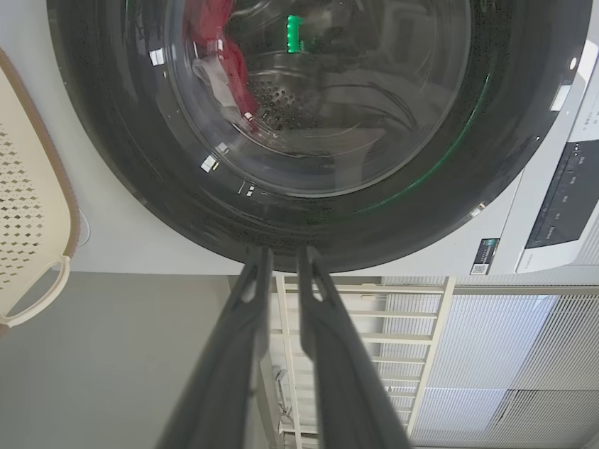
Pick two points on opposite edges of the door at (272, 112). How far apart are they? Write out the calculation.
Real size ≈ 50.1 cm
Endpoints: (77, 112), (556, 112)
Apparent size = 556 − 77 = 479 px
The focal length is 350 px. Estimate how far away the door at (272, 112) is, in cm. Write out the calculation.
Distance from the camera = focal length × real size ÷ apparent size = 350 × 50.1 ÷ 479 = 36.6 cm
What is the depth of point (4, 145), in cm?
43.8
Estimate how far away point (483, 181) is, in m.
0.38
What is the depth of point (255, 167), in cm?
45.7
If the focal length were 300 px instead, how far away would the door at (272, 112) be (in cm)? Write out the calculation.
Distance from the camera = focal length × real size ÷ apparent size = 300 × 50.1 ÷ 479 = 31.4 cm
